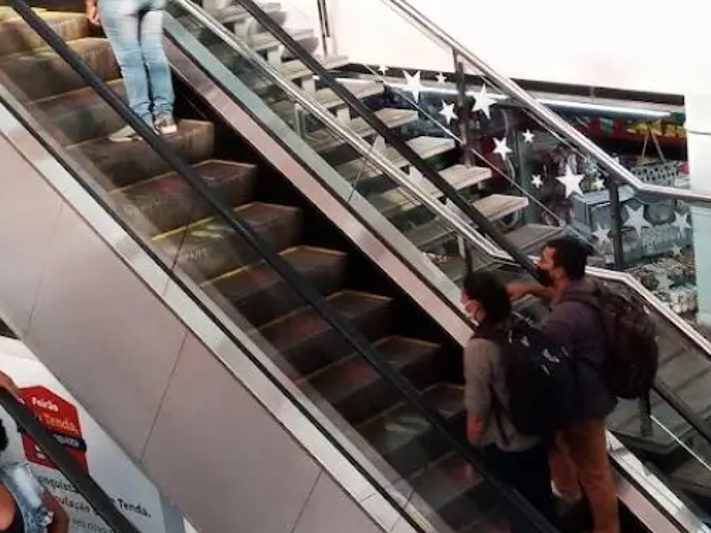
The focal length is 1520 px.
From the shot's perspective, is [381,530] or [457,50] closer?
[381,530]

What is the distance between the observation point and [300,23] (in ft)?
30.2

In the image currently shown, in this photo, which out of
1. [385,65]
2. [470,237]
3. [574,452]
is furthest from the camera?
[385,65]

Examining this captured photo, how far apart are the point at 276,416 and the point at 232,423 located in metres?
0.31

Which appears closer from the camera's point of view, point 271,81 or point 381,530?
point 381,530

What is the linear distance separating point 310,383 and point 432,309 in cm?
90

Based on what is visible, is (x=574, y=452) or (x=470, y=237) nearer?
(x=574, y=452)

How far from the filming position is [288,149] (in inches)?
301

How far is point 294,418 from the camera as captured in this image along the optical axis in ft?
21.2

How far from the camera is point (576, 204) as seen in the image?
23.2 feet

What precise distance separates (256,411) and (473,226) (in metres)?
1.39

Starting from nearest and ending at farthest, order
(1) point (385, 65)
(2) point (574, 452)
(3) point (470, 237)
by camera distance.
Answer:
(2) point (574, 452)
(3) point (470, 237)
(1) point (385, 65)

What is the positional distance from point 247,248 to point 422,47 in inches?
90.7

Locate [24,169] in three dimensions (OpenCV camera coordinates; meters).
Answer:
(-1.51, -0.45, 7.16)

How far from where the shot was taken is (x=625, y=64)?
316 inches

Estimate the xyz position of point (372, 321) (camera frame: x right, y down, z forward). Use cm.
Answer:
(8, 26, 716)

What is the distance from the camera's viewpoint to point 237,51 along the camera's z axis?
7877mm

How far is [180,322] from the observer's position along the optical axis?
673 centimetres

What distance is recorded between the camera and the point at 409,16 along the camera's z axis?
795cm

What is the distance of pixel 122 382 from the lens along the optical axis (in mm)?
7151

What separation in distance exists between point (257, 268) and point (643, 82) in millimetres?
2561

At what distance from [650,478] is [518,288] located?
1086 mm

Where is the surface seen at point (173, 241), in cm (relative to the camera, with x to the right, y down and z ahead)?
(-79, -11, 681)
